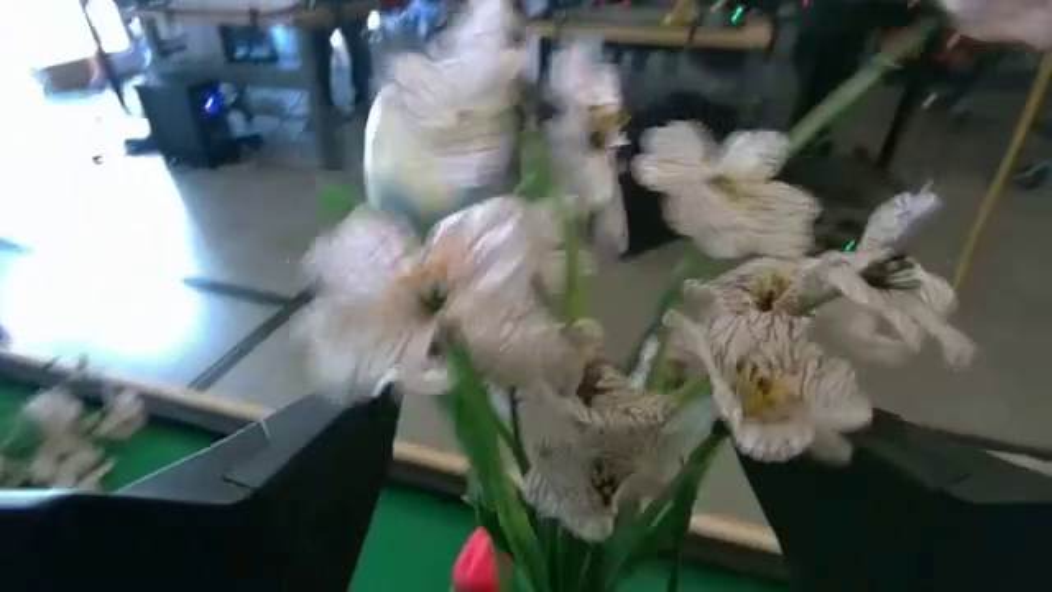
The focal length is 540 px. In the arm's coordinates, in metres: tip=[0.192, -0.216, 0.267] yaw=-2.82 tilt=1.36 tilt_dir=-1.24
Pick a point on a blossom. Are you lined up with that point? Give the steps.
Blossom: pixel (403, 288)
Going straight down, the gripper lands at: (576, 385)
Error right in the picture ≈ -0.031 m
Error up in the picture ≈ -0.004 m
Picture right, in the arm's axes = (cos(yaw), sin(yaw)) = (cos(-2.82), sin(-2.82)) = (-0.949, -0.316)
Picture up, in the arm's axes = (-sin(yaw), cos(yaw)) = (0.316, -0.949)
Move = error right × picture right + error up × picture up = -0.031 × (-0.949, -0.316) + (-0.004) × (0.316, -0.949) = (0.028, 0.014) m
New position = tip + move = (0.192, -0.216) + (0.028, 0.014) = (0.220, -0.202) m
Length of the move = √(0.028² + 0.014²) = 0.031 m
Lined up (within 0.02 m)? 0.031 ≥ 0.02, so no
